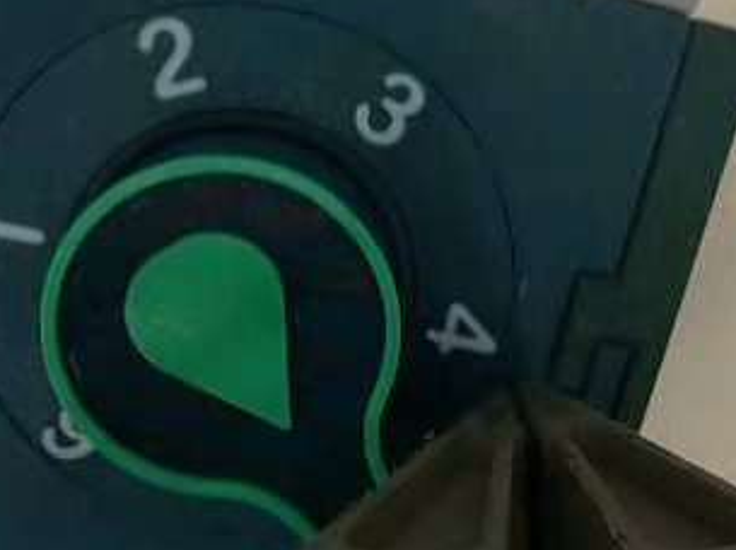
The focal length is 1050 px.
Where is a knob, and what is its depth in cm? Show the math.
Position in the image: (215, 322)
Opposite edges: (41, 305), (400, 346)
Apparent size = √((400 − 41)² + (346 − 305)²) = 361 px
Physical size ≈ 4.1 cm
Depth = focal length × physical size / apparent size = 1050 × 4.1 / 361 = 11.9 cm
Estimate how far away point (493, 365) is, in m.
0.148
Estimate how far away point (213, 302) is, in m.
0.121
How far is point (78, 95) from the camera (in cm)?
13.3
